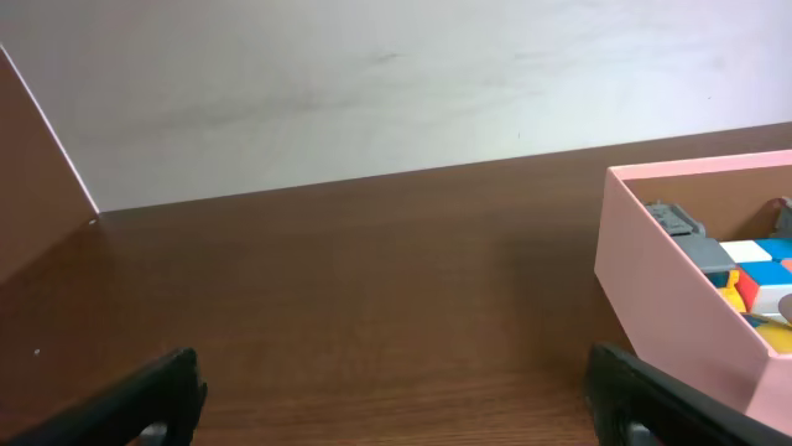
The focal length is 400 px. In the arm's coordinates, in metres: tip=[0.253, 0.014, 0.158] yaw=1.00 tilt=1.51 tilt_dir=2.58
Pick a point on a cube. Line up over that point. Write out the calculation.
Cube: at (765, 278)
Spot straight below the gripper: below the image
Offset right in the image: about 0.227 m
Offset up in the image: about 0.143 m
Image right, in the arm's axes = (cos(yaw), sin(yaw)) = (cos(1.00), sin(1.00)) = (0.540, 0.841)
Image up, in the arm's axes = (-sin(yaw), cos(yaw)) = (-0.841, 0.540)
Move = offset right * image right + offset up * image up = 0.227 * (0.540, 0.841) + 0.143 * (-0.841, 0.540) = (0.002, 0.268) m
New position = tip + move = (0.253, 0.014) + (0.002, 0.268) = (0.255, 0.282) m
Length of the move = sqrt(0.002^2 + 0.268^2) = 0.268 m
Lined up before moving (within 0.02 m)? 0.268 >= 0.02, so no
